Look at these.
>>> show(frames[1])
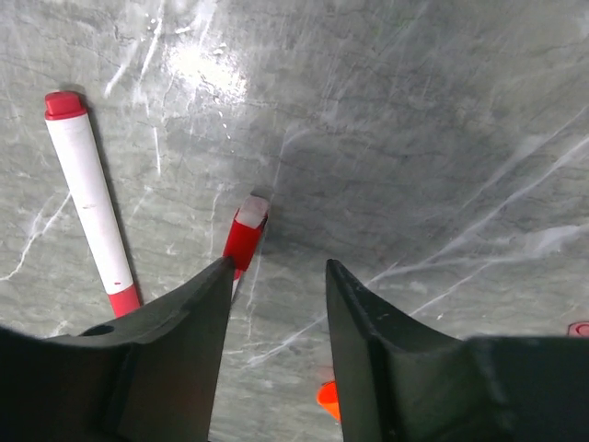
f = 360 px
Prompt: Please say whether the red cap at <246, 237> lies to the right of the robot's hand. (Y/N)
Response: N.

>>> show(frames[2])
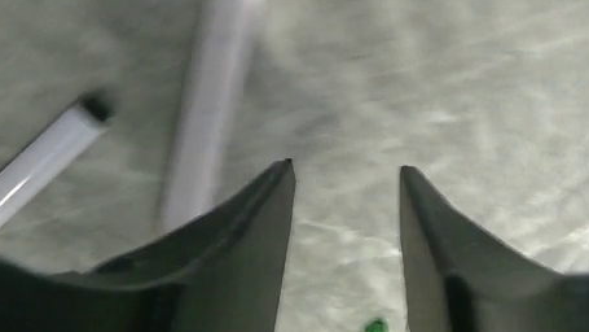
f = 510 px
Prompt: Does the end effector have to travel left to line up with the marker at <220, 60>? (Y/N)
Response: Y.

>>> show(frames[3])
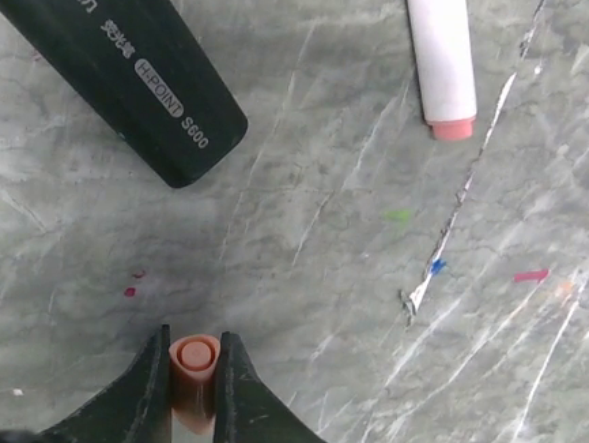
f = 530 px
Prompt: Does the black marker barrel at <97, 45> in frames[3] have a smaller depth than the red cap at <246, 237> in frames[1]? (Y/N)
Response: Y.

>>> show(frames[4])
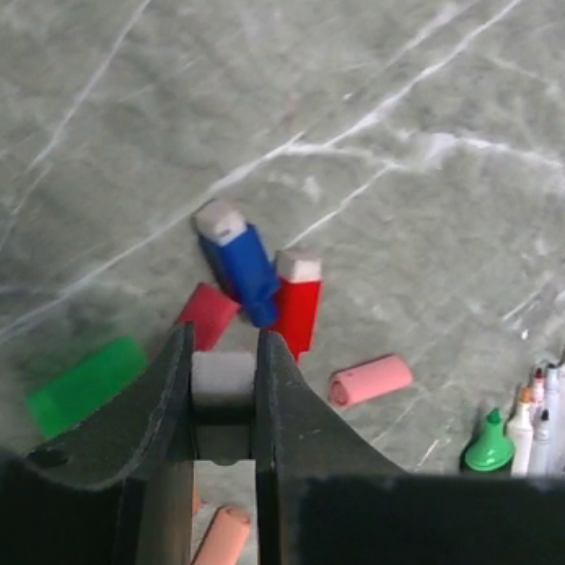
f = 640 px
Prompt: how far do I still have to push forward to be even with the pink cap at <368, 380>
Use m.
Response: 0.033 meters.

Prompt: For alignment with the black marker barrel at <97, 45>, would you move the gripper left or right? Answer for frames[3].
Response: Left.

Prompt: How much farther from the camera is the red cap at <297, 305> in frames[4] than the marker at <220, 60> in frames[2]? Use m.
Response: 0.039 meters.

